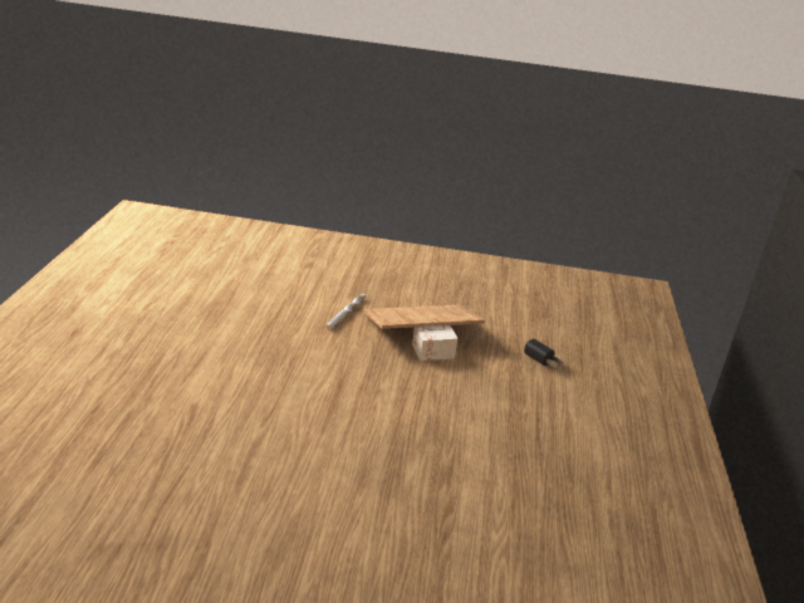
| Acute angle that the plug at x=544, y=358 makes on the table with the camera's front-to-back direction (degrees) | 44 |
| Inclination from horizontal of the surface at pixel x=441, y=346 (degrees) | 88 |
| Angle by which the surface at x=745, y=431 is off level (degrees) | 90 |
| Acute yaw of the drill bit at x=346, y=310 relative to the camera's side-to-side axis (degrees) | 66 |
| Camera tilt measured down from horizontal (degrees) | 29 |
